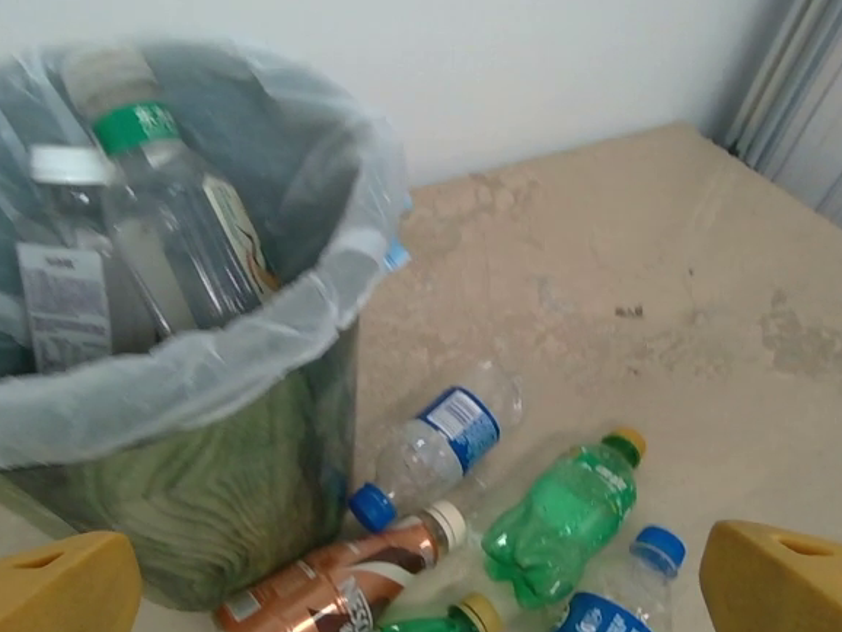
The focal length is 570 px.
Which would more easily pass through a narrow gap, the white cap @ (57, 165) or the green plastic bottle @ (539, 545)?
The white cap
Which of the white cap @ (57, 165) or the green plastic bottle @ (539, 545) would throw a shadow covering more area if both stood equally far from a single light?
The green plastic bottle
If the camera were pointing due south, would the brown plastic bottle @ (303, 616) be west or east of the green plastic bottle @ (539, 545)?
East
Poking the green plastic bottle @ (539, 545) so it drifts toward the brown plastic bottle @ (303, 616): left or right side, as the camera sees it?
Right
